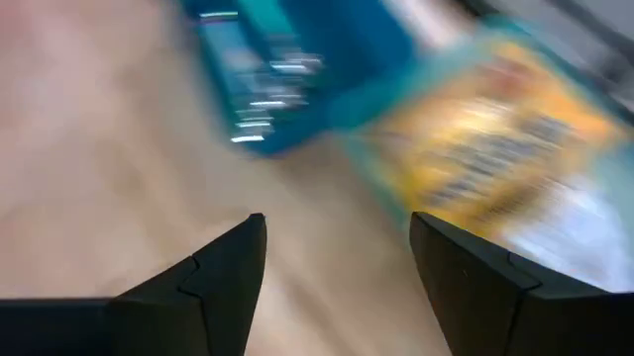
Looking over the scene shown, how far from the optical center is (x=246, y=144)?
32.4 centimetres

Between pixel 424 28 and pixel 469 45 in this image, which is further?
pixel 424 28

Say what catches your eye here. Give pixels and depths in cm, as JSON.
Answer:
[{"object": "yellow snack bag", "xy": [495, 148], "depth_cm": 21.1}]

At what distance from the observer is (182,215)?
0.311 meters

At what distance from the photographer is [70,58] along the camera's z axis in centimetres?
36.7

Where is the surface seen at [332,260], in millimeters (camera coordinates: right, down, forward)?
(15, 76, 292)

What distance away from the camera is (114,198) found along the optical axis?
1.045 feet

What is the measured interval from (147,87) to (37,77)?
0.132 meters

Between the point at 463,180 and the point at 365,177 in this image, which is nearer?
the point at 463,180

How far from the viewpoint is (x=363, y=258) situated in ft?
0.956

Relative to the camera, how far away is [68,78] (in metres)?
0.359

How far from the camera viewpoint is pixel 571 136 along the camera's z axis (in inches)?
7.74

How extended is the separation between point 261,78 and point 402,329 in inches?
10.77

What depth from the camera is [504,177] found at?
0.206 metres

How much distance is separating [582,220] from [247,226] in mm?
227

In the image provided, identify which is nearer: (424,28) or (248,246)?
(248,246)

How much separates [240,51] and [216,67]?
34 mm

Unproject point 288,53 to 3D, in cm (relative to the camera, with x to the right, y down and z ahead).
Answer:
(-2.8, -13.0, 34.2)
